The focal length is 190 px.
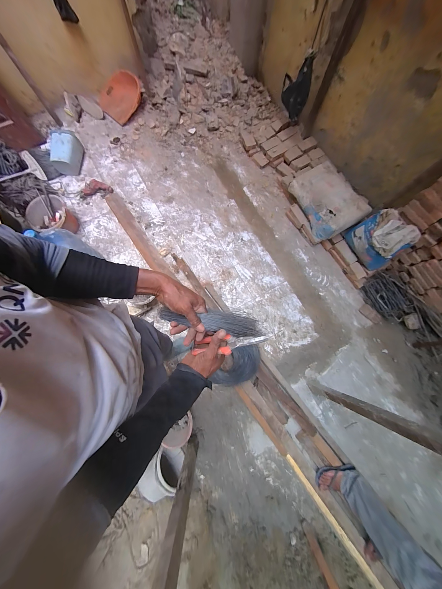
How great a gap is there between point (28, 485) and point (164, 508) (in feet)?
4.676

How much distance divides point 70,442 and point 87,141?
89.71 inches

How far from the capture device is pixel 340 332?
1.384 m

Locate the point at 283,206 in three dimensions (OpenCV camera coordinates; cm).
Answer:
(50.4, -70.7, 156.2)

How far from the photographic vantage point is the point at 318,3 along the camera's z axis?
3.852ft

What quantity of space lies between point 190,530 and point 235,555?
12.06 inches

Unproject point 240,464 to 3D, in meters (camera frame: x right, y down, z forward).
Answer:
(0.119, 1.055, 1.199)

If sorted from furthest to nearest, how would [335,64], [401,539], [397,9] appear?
[335,64] → [397,9] → [401,539]

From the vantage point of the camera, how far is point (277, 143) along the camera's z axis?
159.6 centimetres

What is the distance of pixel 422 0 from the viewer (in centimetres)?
88.7

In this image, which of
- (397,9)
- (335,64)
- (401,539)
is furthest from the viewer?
(335,64)

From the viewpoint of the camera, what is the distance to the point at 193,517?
1054 millimetres

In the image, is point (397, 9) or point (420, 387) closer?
point (397, 9)

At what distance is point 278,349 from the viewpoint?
4.424ft

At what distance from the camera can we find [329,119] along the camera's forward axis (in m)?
1.440

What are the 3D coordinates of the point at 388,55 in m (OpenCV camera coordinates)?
(0.911, -1.299, 1.051)

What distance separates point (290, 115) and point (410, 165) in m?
0.916

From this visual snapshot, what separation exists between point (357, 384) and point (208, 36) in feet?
10.521

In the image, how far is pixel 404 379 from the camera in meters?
1.337

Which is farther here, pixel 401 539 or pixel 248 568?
pixel 248 568

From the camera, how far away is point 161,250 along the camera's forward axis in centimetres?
147.1

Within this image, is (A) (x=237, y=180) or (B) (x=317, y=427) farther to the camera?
(A) (x=237, y=180)

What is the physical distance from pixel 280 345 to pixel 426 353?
0.990m
